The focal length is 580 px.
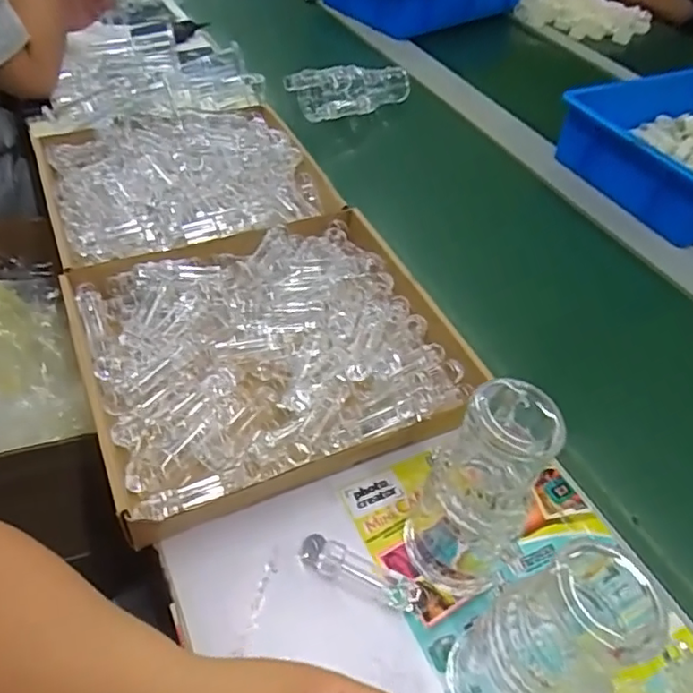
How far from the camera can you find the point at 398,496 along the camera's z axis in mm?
480

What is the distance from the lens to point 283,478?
426 millimetres

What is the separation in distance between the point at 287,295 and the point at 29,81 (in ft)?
1.90

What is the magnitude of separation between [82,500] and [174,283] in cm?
26.5

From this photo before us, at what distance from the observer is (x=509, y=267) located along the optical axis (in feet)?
3.36

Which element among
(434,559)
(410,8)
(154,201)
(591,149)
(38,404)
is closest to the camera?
(434,559)

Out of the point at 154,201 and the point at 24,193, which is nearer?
the point at 154,201

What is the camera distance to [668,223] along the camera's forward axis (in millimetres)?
778

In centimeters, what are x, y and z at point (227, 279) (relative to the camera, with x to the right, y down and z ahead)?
(-11.3, -6.3, 55.0)

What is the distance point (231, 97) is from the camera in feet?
2.82

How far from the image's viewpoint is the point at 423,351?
534mm

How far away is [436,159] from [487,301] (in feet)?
0.86

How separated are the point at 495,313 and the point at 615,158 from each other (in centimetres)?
33.2

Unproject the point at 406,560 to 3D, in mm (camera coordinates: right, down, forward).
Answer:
(45, 163, 443)

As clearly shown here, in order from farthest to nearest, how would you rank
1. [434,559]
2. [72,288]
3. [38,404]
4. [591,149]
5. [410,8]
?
[410,8]
[591,149]
[38,404]
[72,288]
[434,559]

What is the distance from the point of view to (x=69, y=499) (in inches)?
23.74

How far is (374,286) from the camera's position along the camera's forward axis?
0.58 meters

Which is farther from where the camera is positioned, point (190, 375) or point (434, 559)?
point (190, 375)

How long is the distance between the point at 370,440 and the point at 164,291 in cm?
23.3

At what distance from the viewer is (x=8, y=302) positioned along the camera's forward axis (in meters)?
0.80

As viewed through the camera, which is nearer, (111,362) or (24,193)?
(111,362)

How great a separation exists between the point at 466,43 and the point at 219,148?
3.030ft

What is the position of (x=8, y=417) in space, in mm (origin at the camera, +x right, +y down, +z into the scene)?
(-432, 91, 726)
